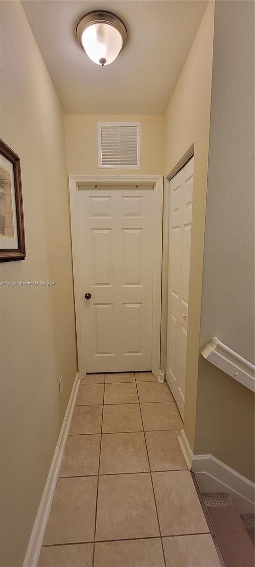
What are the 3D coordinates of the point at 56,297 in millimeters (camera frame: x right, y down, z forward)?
(-489, 95, 1451)

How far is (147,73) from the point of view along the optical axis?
1.38m

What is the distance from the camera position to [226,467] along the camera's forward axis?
1.29 meters

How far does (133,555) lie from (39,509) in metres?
0.47

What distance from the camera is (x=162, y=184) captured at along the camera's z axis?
191 centimetres

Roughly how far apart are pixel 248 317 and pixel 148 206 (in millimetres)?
1336

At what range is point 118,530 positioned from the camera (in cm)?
104

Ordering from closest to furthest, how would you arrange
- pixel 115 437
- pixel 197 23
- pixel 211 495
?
pixel 197 23 < pixel 211 495 < pixel 115 437

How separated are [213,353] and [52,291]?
1.02m

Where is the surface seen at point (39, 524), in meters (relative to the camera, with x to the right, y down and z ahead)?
(-0.41, 1.13, 0.99)

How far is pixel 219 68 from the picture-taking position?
0.96m

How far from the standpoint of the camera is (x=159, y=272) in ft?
6.70

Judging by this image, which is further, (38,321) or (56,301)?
(56,301)

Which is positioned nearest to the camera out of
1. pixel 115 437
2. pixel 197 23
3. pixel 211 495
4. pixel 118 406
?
pixel 197 23

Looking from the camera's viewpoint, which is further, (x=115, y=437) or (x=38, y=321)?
(x=115, y=437)

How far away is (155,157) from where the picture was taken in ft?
6.20

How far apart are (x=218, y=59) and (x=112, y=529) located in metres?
2.27

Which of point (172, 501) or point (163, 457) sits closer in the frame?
point (172, 501)

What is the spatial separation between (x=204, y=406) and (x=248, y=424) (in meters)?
0.30

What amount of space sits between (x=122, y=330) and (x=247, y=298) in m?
1.36

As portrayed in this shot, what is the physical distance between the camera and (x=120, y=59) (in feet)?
4.14

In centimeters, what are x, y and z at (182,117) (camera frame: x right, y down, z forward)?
(36, -108, 138)

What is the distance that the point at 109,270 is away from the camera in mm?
2094
